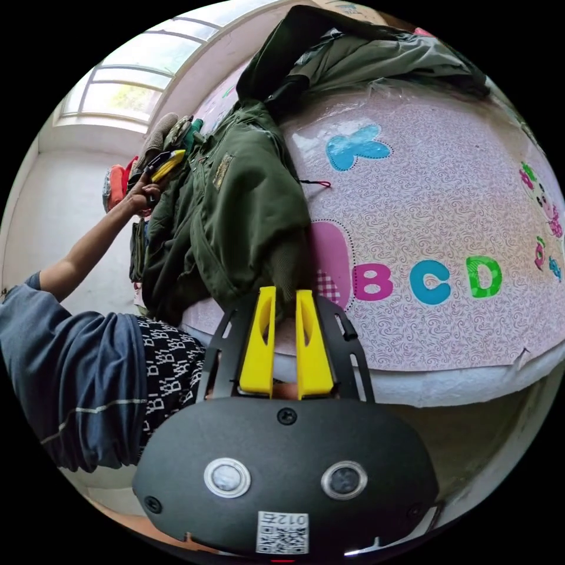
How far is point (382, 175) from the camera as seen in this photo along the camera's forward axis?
0.197 m

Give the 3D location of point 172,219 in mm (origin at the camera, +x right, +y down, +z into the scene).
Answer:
(-553, -335, 665)

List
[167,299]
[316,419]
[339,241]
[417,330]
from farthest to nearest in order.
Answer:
[167,299]
[339,241]
[417,330]
[316,419]

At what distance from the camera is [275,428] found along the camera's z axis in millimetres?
41

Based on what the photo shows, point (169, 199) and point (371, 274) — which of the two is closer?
point (371, 274)

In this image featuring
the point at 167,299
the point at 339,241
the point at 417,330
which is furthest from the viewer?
the point at 167,299

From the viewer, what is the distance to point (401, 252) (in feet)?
0.614

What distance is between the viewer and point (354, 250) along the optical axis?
0.740ft

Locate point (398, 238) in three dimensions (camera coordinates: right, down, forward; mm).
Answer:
(158, -68, 189)

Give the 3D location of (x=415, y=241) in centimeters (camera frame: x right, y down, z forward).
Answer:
(17.7, -6.1, 17.4)

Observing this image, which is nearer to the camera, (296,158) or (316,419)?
(316,419)

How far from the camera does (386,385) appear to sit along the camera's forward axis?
18.0cm

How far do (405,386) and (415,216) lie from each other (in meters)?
0.234

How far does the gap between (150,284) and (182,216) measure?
302mm

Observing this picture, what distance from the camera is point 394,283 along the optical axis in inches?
7.53

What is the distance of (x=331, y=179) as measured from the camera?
0.249m

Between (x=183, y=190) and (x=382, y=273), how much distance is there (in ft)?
2.819

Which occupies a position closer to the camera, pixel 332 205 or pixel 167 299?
pixel 332 205

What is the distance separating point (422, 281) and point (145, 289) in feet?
2.528

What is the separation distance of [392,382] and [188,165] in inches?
42.13

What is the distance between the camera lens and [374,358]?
0.640 ft

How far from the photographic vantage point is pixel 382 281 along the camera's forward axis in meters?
0.201

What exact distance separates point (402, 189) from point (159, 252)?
78.8cm
